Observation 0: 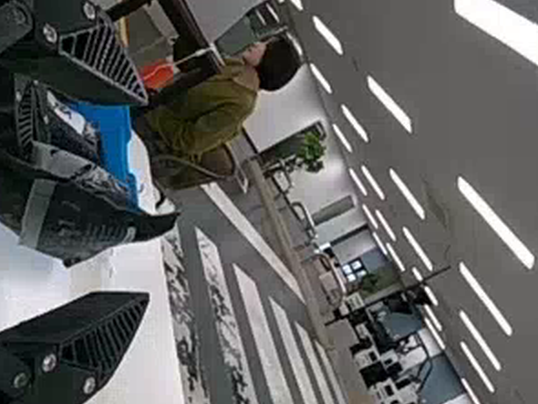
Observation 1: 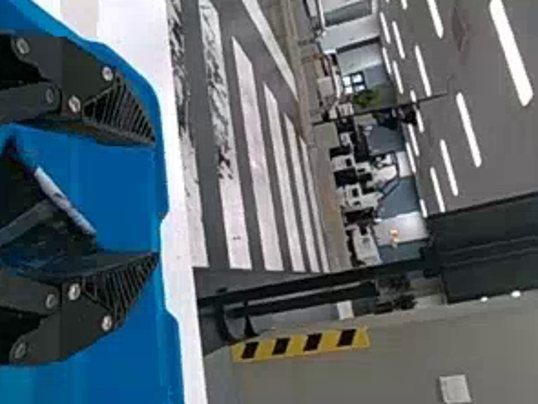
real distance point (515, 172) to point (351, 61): 16.2ft
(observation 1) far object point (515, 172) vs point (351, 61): point (351, 61)
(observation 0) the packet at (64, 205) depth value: 1.0ft
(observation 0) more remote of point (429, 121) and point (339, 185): point (339, 185)
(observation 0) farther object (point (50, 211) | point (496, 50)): point (496, 50)
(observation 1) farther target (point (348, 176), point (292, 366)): point (348, 176)
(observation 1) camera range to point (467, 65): 17.7ft
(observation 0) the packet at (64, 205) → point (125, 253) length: 1.0ft
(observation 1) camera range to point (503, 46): 13.5ft
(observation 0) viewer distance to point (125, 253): 2.0ft
